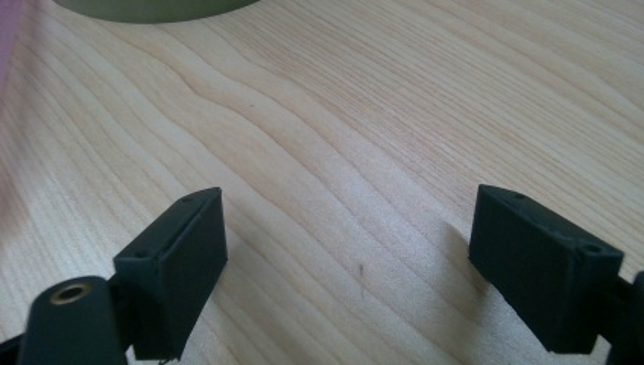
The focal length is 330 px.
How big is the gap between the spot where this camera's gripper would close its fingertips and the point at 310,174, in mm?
16

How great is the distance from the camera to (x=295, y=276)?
3.91 inches

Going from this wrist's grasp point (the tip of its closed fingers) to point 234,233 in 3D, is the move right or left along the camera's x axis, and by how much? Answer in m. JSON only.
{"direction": "left", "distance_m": 0.036}

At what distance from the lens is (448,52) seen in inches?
5.76

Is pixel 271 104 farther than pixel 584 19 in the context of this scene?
No

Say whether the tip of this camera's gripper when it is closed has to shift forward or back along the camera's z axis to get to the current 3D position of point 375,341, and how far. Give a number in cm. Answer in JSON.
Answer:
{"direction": "back", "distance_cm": 2.2}

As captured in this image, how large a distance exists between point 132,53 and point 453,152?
0.465ft

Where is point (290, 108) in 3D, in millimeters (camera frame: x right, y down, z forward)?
(-12, -29, 130)

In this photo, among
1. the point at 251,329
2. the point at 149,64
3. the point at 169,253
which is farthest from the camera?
the point at 149,64

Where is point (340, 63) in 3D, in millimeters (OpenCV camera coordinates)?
(9, -52, 143)

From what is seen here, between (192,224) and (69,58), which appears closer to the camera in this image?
(192,224)

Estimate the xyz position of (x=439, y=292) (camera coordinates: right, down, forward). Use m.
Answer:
(0.035, 0.033, 0.097)

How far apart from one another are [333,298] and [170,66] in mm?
117

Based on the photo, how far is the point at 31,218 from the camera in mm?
108

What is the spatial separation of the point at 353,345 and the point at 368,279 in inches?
0.74

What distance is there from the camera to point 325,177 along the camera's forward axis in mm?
116

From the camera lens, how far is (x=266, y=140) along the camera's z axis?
12.3 cm

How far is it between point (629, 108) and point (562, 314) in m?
0.12

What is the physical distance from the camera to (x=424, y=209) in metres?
0.11

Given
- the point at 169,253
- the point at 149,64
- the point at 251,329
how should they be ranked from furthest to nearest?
the point at 149,64
the point at 251,329
the point at 169,253

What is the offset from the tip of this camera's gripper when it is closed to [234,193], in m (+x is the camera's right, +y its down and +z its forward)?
(-0.038, -0.003, 0.000)

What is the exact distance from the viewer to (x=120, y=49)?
14.7cm

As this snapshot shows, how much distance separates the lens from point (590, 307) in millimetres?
59

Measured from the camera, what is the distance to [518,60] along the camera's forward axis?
144 mm

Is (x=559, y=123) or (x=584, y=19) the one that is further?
(x=584, y=19)

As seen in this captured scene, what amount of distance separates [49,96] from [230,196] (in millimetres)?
91

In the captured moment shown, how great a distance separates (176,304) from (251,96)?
0.09 meters
